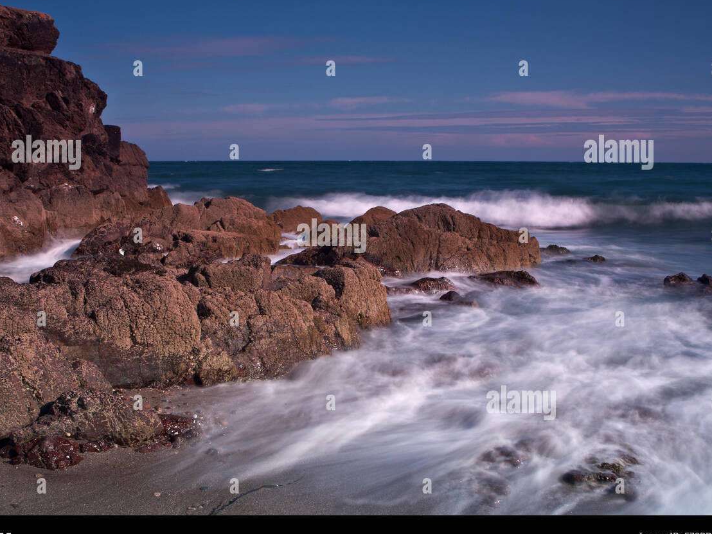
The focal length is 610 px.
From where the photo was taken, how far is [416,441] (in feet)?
16.4

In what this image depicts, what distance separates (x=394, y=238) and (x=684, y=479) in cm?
730

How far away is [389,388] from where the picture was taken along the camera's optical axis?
19.8ft

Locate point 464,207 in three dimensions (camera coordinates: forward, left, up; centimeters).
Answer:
(2704, -478, 260)

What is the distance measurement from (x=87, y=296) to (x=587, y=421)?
4.63 metres

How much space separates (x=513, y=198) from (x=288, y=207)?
10.5 meters

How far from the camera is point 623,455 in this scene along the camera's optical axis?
15.6ft

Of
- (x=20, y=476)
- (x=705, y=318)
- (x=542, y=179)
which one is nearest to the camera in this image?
(x=20, y=476)

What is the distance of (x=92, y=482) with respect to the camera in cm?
395

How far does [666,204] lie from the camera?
83.6 ft

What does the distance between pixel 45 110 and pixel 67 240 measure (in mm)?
3054

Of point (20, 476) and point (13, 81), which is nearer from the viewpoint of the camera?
point (20, 476)

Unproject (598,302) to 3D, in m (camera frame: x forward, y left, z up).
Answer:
(9.95, -3.89, -0.58)

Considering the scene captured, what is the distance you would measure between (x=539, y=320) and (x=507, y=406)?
3252 mm

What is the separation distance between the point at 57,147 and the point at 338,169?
197 ft

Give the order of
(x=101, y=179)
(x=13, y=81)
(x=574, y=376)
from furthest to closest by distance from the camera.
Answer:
1. (x=101, y=179)
2. (x=13, y=81)
3. (x=574, y=376)

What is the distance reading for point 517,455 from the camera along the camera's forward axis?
4.65 m

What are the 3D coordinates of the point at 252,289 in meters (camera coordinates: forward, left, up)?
(6.67, 1.14, -0.25)

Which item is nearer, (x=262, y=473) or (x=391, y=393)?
(x=262, y=473)

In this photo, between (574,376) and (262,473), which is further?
(574,376)

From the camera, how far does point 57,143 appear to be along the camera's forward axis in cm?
1422

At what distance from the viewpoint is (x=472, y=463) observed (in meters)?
4.57

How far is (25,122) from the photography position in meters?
13.1
